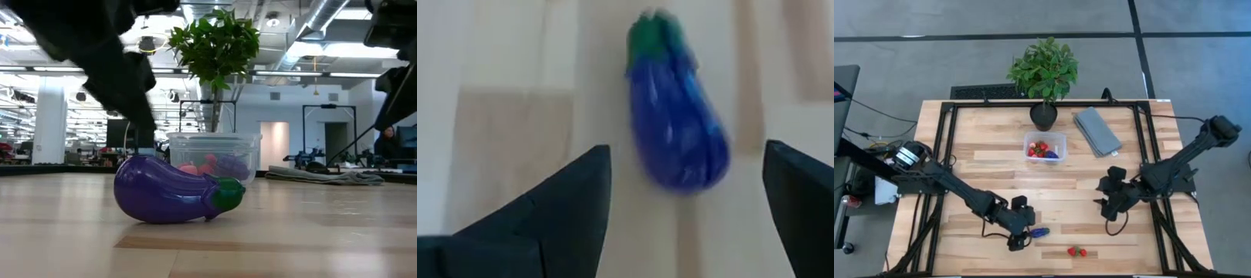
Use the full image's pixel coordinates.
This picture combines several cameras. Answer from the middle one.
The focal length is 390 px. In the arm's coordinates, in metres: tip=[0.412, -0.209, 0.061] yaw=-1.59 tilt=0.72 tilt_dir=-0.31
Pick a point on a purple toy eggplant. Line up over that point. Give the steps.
Purple toy eggplant: pixel (674, 120)
Where the gripper would land: (654, 175)
Error right in the picture ≈ 0.005 m
Error up in the picture ≈ 0.019 m
Picture right, in the arm's axes = (cos(yaw), sin(yaw)) = (cos(-1.59), sin(-1.59)) = (-0.019, -1.000)
Picture up, in the arm's axes = (-sin(yaw), cos(yaw)) = (1.000, -0.019)
Move = error right · picture right + error up · picture up = 0.005 · (-0.019, -1.000) + 0.019 · (1.000, -0.019) = (0.019, -0.005) m
Target = tip + move = (0.412, -0.209) + (0.019, -0.005) = (0.431, -0.214) m
Length of the move = √(0.019² + (-0.005)²) = 0.01965 m
Lined up already (within 0.02 m)? 0.01965 < 0.02, so yes
